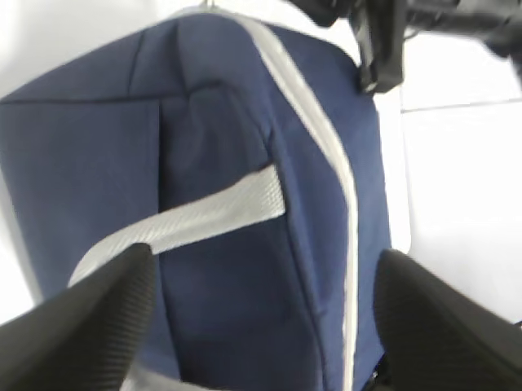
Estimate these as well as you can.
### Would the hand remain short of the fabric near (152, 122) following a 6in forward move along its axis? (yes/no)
no

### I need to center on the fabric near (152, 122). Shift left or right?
left

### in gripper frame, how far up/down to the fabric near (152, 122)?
up 1.2in

